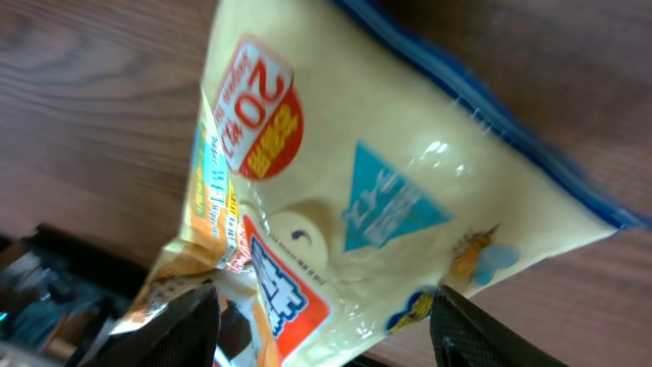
Of the two, the spot at pixel 406,350 and the spot at pixel 591,90, the one nearest the camera is the spot at pixel 591,90.
From the viewpoint of this photo, the spot at pixel 274,42 is 88 millimeters away.
Along the camera's viewing axis, the spot at pixel 104,215 is 237 millimeters out.
The spot at pixel 171,51 and the spot at pixel 330,181 differ in depth, and the closer of them is the spot at pixel 330,181.
Measured in 3D, the distance from the spot at pixel 171,51 to the spot at pixel 274,42 is 64 millimeters.
